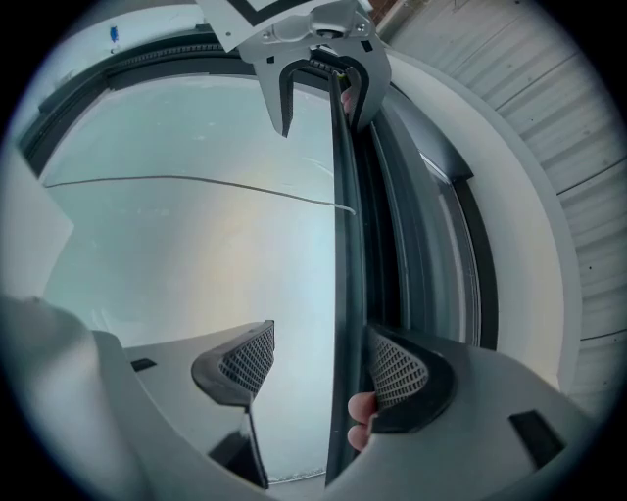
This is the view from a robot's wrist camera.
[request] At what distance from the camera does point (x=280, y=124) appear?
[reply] 0.141 metres
